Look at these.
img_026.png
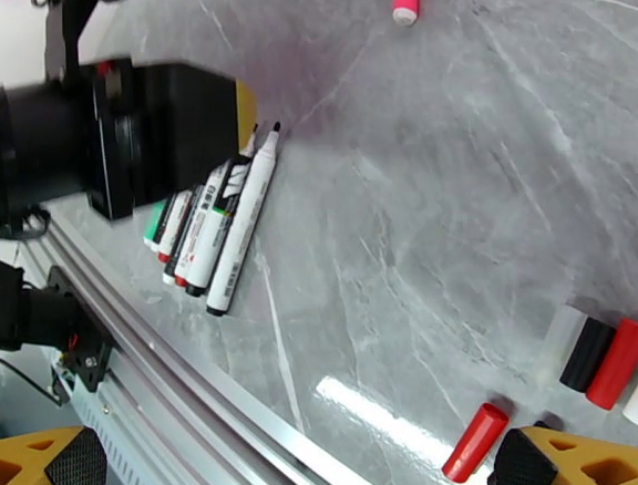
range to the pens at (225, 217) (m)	0.326
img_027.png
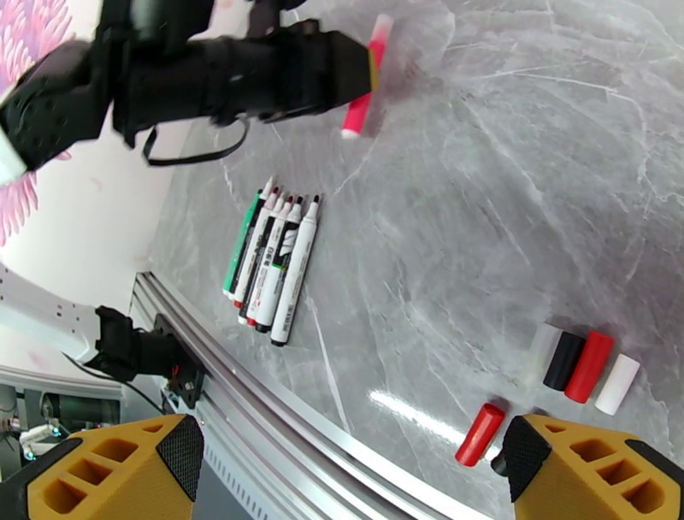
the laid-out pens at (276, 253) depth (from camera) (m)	0.335
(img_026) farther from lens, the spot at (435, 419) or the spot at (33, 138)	spot at (435, 419)
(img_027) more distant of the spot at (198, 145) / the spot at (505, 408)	spot at (198, 145)
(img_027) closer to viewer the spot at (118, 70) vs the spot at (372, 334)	spot at (118, 70)
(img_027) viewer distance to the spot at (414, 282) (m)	0.250
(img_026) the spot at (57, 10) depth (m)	0.177
